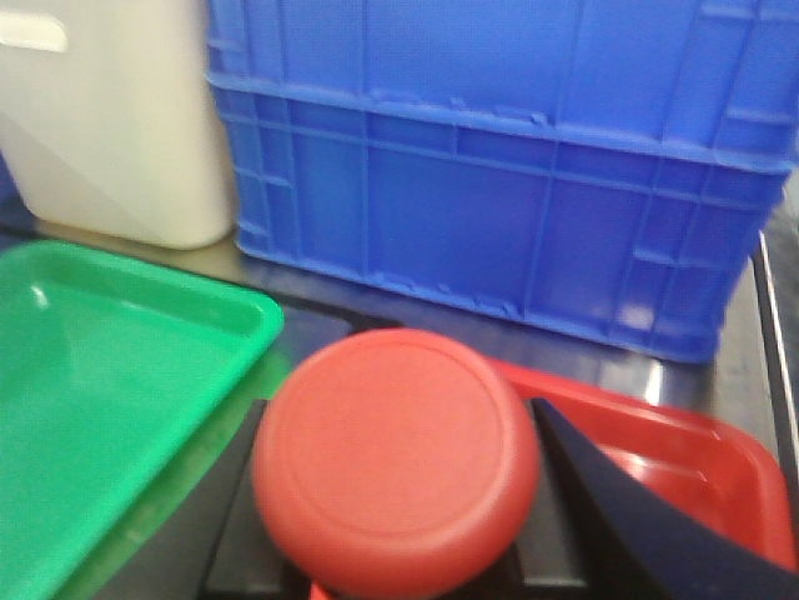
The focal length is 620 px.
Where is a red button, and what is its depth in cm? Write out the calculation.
Location: (395, 468)
Endpoints: (254, 464), (537, 464)
Apparent span = 537 − 254 = 283 px
Physical span ≈ 3.8 cm
Depth = focal length × physical span / apparent span = 620 × 3.8 / 283 = 8.3 cm
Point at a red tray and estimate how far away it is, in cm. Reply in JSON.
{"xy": [700, 463], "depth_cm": 37.8}
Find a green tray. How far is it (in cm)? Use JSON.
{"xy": [131, 359], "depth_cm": 46.0}
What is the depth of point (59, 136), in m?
0.529
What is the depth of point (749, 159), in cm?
37.2
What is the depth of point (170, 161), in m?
0.520
